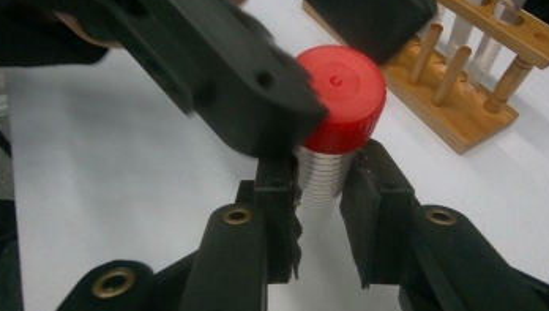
Prompt: how far the point at column 163, row 130 from the point at column 147, row 308
A) 7.7 cm
B) 11.3 cm
C) 24.2 cm
D) 16.5 cm
Response: C) 24.2 cm

Prompt: how far the point at column 491, row 33 from the point at column 172, row 278
A) 27.6 cm
B) 53.9 cm
Response: A) 27.6 cm

Prompt: how far the point at column 475, row 169 from the point at column 366, row 198
A) 15.2 cm
B) 23.4 cm
Response: B) 23.4 cm

Prompt: Farther one, the point at column 147, row 308 or the point at column 491, row 33?
A) the point at column 147, row 308
B) the point at column 491, row 33
Response: B) the point at column 491, row 33

Prompt: depth check: the point at column 122, row 220 beyond the point at column 172, row 278?
A) No
B) Yes
Response: B) Yes

Prompt: What depth would a depth sensor at the camera report for the point at column 366, row 198?
A) 7.9 cm
B) 4.0 cm
C) 15.5 cm
D) 2.1 cm
Response: A) 7.9 cm

